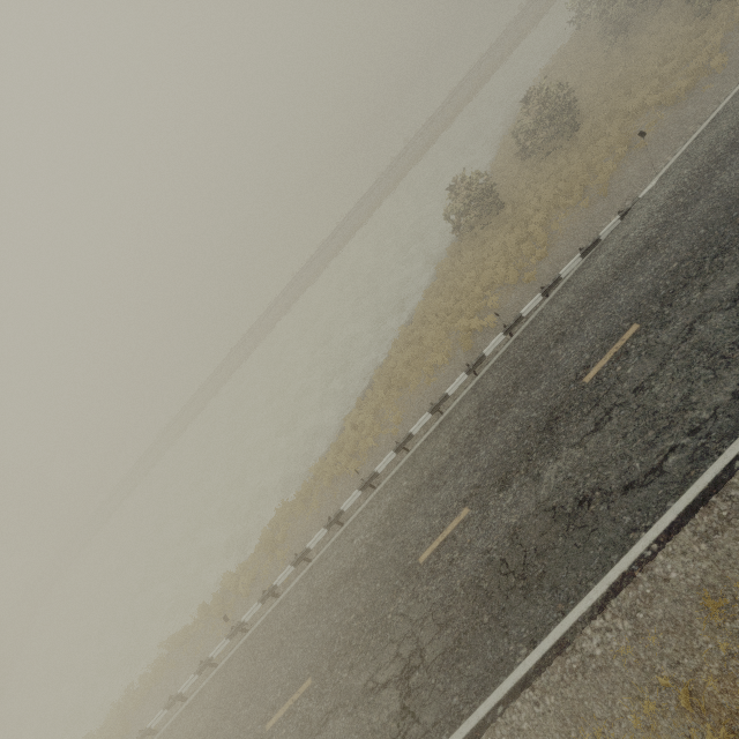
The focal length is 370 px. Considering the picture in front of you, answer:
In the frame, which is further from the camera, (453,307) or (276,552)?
(453,307)

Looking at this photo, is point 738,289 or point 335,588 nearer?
point 738,289

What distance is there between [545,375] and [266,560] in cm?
1466

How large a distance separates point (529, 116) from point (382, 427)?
1787 centimetres

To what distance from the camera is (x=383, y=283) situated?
26969mm

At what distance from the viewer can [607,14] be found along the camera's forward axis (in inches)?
830

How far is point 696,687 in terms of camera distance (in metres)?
6.56

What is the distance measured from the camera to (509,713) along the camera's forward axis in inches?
319

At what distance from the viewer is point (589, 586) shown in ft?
27.2

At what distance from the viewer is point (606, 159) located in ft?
54.6

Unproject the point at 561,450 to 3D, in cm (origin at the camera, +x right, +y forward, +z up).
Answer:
(536, 1030, -227)

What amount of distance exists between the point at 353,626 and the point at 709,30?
2838cm

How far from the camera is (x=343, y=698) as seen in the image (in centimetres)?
1065

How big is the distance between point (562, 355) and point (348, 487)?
10.1m

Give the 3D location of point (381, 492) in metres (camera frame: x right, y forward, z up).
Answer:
(0.47, 14.35, -4.78)

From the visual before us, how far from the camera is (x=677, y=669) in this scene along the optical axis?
6.84 metres

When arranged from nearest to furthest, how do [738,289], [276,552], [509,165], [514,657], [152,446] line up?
[514,657], [738,289], [276,552], [509,165], [152,446]

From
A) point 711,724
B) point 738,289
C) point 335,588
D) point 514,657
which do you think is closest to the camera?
point 711,724

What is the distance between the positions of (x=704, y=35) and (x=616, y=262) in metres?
13.2

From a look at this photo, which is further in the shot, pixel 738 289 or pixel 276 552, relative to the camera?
pixel 276 552
